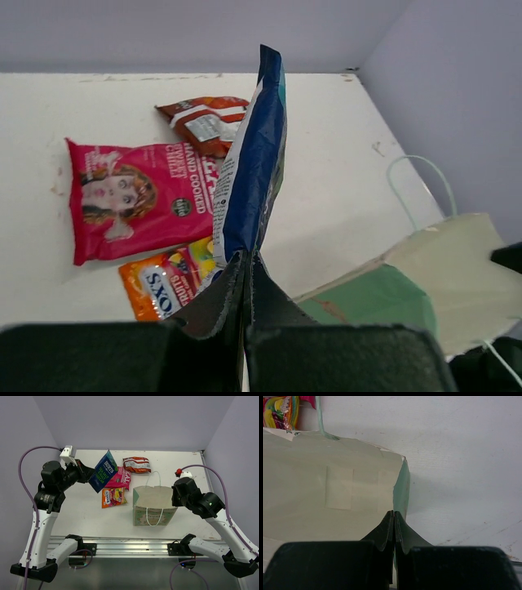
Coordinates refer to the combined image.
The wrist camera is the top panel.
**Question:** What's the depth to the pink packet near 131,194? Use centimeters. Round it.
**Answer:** About 46 centimeters.

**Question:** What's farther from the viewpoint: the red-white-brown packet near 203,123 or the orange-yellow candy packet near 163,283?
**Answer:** The red-white-brown packet.

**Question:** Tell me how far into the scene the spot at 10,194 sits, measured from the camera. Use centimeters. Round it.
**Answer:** About 44 centimeters.

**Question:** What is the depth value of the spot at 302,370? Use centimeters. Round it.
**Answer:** About 3 centimeters.

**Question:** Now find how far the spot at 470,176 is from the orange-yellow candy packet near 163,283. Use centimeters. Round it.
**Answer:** About 76 centimeters.

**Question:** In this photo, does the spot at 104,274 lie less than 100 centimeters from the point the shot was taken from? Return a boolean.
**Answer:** True

